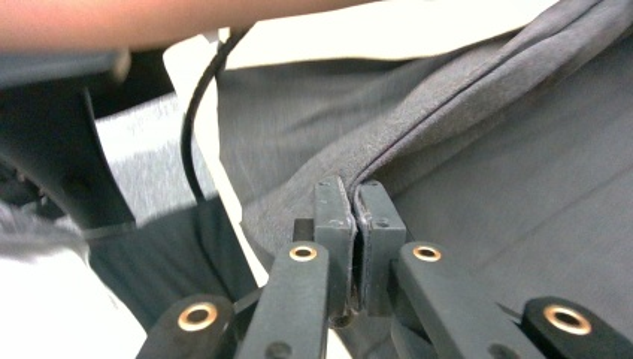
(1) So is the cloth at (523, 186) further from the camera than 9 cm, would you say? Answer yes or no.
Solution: Yes
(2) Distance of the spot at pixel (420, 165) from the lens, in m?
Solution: 0.207
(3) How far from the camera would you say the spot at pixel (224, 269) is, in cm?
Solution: 22.1
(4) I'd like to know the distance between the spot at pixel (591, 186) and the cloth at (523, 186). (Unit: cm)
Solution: 3.9
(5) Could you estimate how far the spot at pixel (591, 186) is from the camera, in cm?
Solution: 19.9
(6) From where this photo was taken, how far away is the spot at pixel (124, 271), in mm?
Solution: 230
